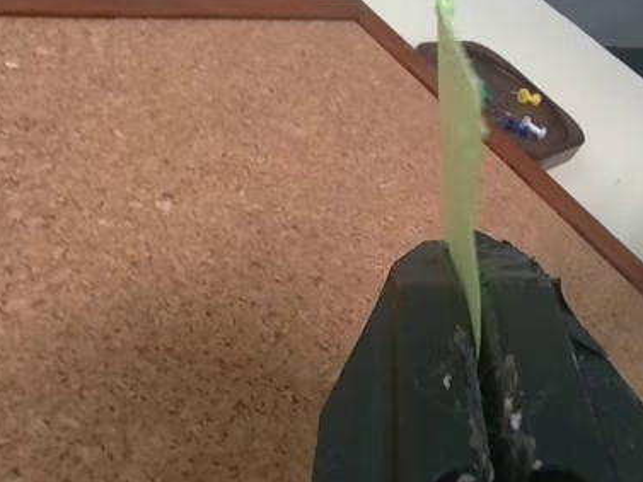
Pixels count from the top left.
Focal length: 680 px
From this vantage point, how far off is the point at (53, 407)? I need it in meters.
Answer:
0.124 meters.
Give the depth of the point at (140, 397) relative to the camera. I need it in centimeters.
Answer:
13.3 centimeters.
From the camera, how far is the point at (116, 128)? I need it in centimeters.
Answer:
18.5 centimeters.
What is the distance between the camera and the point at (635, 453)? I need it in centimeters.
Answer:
5.8 centimeters.
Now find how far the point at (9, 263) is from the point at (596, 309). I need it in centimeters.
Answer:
18.8 centimeters.
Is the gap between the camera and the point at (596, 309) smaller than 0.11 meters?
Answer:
No.
